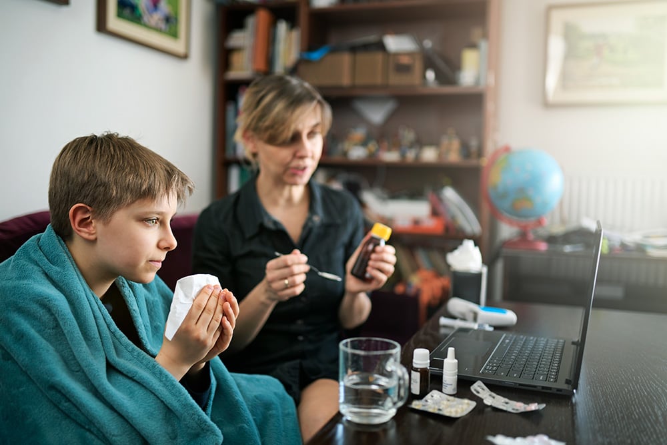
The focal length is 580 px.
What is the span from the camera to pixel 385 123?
128 inches

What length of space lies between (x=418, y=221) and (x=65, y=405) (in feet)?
7.49

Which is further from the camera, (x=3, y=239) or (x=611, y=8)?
(x=611, y=8)

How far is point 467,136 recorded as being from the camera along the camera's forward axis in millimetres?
3137

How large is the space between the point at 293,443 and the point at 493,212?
1.76 m

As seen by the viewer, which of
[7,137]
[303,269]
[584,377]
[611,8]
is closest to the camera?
[584,377]

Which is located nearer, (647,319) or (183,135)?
(647,319)

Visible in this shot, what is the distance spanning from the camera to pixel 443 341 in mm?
1212

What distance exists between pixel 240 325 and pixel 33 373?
0.64 m

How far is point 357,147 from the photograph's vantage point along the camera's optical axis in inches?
122

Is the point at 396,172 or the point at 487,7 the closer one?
the point at 487,7

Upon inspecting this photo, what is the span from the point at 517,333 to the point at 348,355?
0.60m

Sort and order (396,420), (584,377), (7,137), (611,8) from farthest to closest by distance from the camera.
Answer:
(611,8) → (7,137) → (584,377) → (396,420)

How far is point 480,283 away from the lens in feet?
4.91

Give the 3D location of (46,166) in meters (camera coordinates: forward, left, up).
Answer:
(2.10, 1.03, 0.20)

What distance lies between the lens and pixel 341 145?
3188 mm

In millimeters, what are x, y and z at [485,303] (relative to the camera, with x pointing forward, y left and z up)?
(1615, -421, -225)

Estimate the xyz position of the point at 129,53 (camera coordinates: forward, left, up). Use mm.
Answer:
(2541, 886, 737)

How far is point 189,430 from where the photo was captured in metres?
0.86

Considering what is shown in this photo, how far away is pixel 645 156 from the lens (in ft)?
9.37

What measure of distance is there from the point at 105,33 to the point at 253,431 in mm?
1898

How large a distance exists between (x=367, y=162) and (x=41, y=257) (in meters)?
2.23

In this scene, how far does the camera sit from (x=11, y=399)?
810 millimetres
